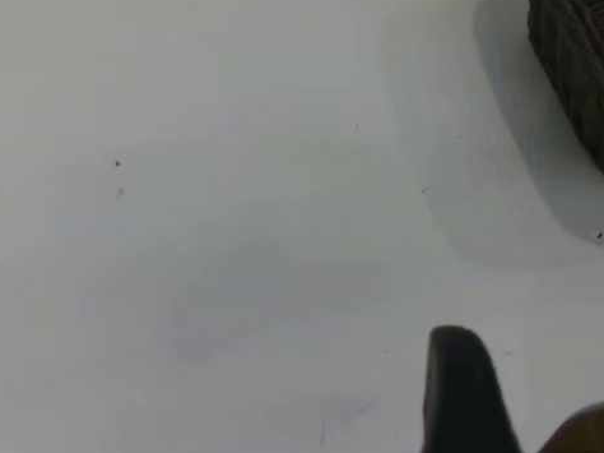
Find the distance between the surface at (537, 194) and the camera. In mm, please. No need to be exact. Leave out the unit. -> 473
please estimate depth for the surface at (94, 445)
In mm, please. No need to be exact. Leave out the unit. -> 419
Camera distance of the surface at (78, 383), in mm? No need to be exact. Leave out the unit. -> 434
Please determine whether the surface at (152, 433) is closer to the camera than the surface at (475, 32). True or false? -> True.
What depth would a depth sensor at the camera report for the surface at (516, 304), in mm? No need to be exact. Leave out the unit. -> 443
